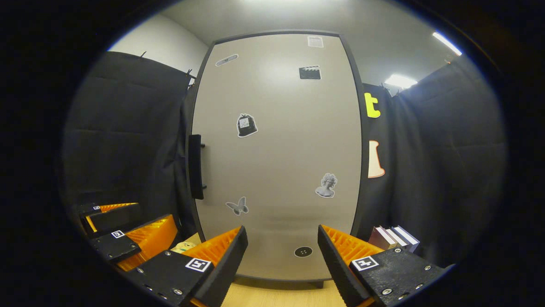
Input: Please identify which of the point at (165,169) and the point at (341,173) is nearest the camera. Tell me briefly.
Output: The point at (341,173).
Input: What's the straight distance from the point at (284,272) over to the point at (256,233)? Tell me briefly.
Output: approx 169 millimeters
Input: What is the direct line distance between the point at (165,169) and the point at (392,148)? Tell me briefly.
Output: About 1491 millimeters.
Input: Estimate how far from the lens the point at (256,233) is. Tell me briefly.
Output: 279 millimeters.
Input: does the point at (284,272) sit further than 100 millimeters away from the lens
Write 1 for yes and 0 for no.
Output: 1
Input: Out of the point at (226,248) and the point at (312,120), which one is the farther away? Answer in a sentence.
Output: That would be the point at (312,120).
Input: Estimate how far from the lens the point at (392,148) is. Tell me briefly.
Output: Depth: 739 millimeters.
